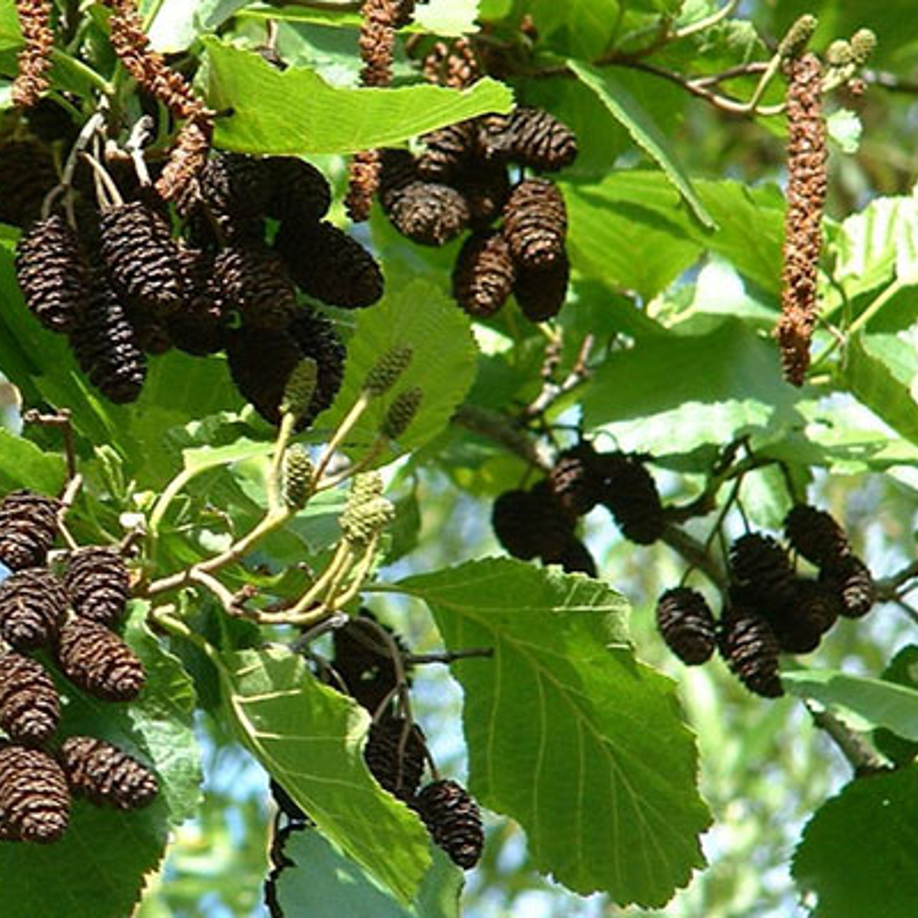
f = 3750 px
I want to know how far the cluster of cone located at [191, 274] is from the camera. Tell me briefly. Answer: Somewhere near 52.3 centimetres.
Which has the larger depth value, the alder cone located at [109, 345] or the spot at pixel [556, 538]? Tell me briefly. Answer: The spot at pixel [556, 538], I'd say.
depth of the spot at pixel [646, 237]
Tell me briefly. Answer: 67.0 centimetres.
Tell me how far into the scene the brown catkin located at [802, 214] sits, measured from the camera. Tell me briefly. Answer: Roughly 57.2 centimetres.
Say the depth of the green leaf located at [572, 728]. Tell me briefly. Answer: Around 59.2 centimetres.
Tell me the distance from the camera to the spot at pixel [515, 604]. Tell me briefly. Answer: 58.0 centimetres.
How far does the cluster of cone located at [191, 274] sit from the spot at pixel [551, 682]? Tell me briefly. Answer: Somewhere around 10.4 centimetres.
Estimate the distance that separates the brown catkin located at [802, 214] and the alder cone located at [109, 345]. Tell me briefly. Answer: Straight line: 11.4 centimetres.
